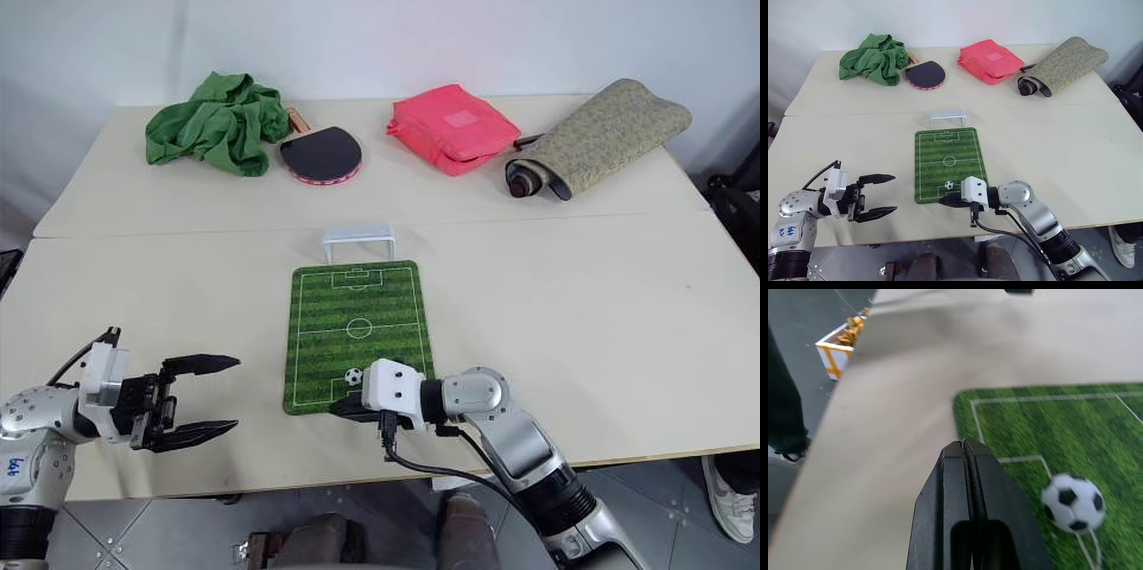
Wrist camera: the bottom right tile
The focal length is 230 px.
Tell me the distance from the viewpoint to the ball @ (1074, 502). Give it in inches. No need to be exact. 4 inches
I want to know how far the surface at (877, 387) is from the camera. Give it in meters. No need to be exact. 0.18 meters
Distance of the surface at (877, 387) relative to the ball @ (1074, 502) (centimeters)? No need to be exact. 15 centimeters
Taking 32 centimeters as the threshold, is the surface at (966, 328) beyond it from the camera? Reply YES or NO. NO
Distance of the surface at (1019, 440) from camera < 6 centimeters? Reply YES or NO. NO
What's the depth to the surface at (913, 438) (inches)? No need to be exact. 6 inches
